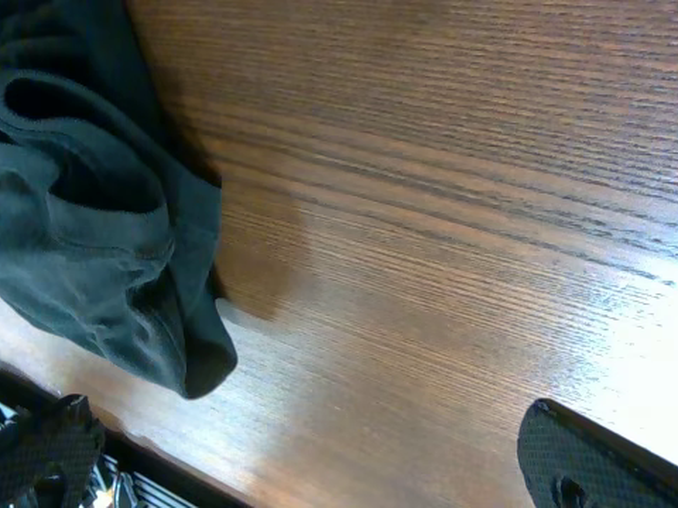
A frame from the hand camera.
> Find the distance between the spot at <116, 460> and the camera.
The spot at <116, 460> sits about 440 millimeters away.
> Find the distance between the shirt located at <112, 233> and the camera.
The shirt located at <112, 233> sits about 193 millimeters away.
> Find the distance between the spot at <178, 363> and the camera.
The spot at <178, 363> sits about 228 millimeters away.
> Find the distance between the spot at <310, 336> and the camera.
The spot at <310, 336> sits about 252 millimeters away.
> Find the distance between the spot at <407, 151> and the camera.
The spot at <407, 151> sits about 177 millimeters away.
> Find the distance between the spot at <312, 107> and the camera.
The spot at <312, 107> sits about 183 millimeters away.
